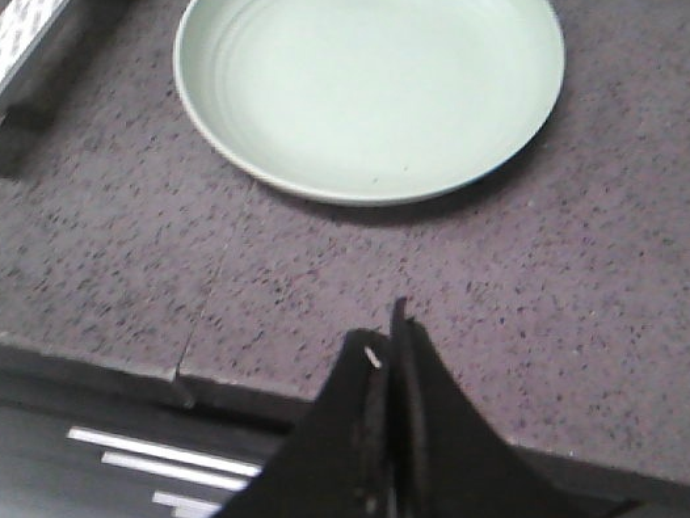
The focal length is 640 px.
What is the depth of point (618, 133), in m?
0.34
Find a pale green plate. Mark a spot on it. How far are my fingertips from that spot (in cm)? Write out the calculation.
Where the fingertips would meet: pixel (391, 378), depth ~ 11.7 cm
Pale green plate: pixel (366, 62), depth ~ 36.1 cm
Ahead = object depth - fingertip depth = 36.1 - 11.7 = 24.4 cm
Right of the fingertips ~ -0.8 cm
Down from the fingertips ~ -10.9 cm
Distance = sqrt(ahead**2 + right**2 + down**2) = sqrt(24.4**2 + (-0.8)**2 + (-10.9)**2) = 26.7 cm
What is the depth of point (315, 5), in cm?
38.3
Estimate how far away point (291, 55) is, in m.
0.36
